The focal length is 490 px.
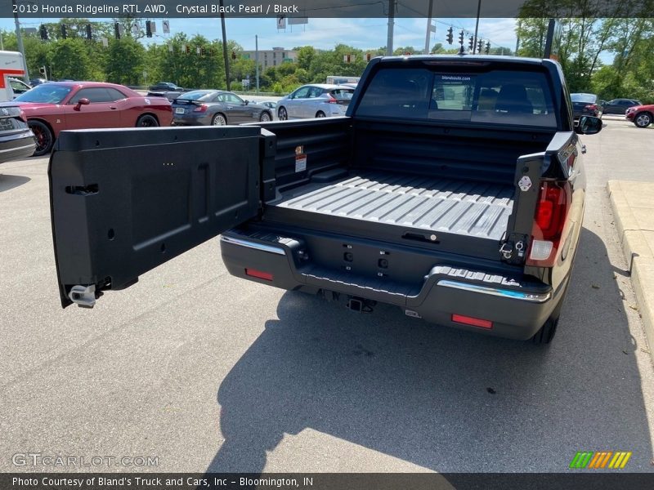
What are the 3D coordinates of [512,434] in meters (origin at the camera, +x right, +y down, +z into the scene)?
(1.05, 1.06, 2.78)

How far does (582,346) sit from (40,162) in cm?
1159

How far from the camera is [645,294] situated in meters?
4.32

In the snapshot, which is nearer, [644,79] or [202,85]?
[644,79]

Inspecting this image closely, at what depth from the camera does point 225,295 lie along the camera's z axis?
447 centimetres

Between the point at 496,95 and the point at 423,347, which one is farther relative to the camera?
the point at 496,95

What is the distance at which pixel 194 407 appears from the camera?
2.91m

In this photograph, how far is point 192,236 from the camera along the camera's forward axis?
2.64 metres

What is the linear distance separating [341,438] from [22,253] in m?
4.41

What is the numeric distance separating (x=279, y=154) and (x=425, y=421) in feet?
6.73

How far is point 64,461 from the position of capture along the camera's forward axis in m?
2.47

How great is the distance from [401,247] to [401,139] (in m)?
2.16

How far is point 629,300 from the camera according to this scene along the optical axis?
4656mm

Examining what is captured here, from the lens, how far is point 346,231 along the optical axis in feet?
10.4

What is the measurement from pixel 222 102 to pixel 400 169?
45.7 ft

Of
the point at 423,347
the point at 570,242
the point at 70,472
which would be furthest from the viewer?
the point at 423,347

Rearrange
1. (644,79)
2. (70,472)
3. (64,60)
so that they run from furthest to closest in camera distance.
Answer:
1. (64,60)
2. (644,79)
3. (70,472)

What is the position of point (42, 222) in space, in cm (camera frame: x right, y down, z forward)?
(-375, -30, 652)

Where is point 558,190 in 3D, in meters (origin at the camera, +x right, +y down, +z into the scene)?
(1.17, -0.28, 2.50)

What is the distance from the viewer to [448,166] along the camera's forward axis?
4.80 m

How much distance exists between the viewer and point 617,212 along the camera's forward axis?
7.28 metres

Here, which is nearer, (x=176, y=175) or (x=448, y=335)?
(x=176, y=175)

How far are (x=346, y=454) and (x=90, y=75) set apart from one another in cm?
6970
